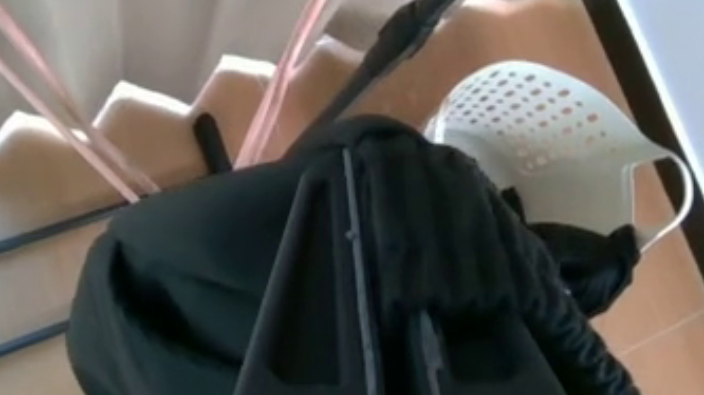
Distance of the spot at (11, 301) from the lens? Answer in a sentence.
The spot at (11, 301) has a depth from the camera of 1.16 m.

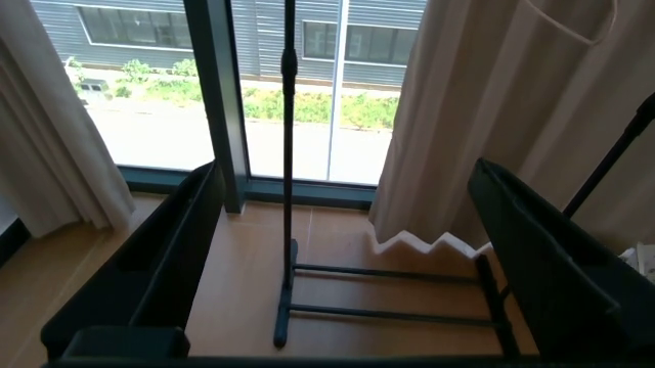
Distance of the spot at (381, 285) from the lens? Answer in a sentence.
The spot at (381, 285) has a depth from the camera of 1.31 m.

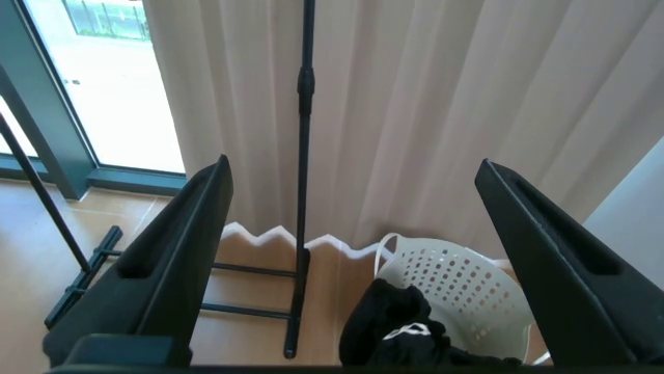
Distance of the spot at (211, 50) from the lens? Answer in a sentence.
The spot at (211, 50) has a depth from the camera of 0.91 m.

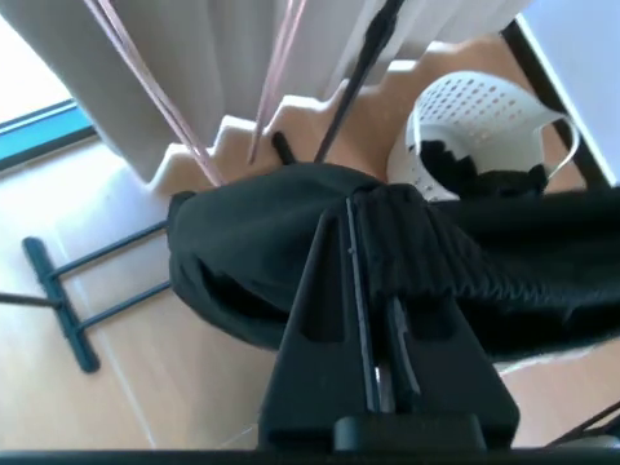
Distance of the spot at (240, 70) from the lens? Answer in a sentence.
The spot at (240, 70) has a depth from the camera of 1.06 m.

